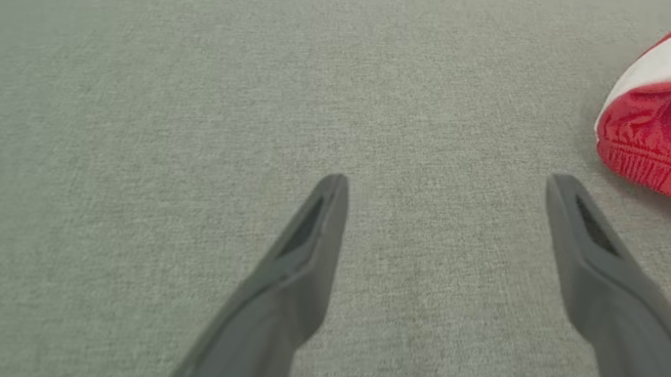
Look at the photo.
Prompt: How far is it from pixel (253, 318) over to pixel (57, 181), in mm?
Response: 202 millimeters

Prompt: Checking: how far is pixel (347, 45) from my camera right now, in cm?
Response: 30.4 centimeters

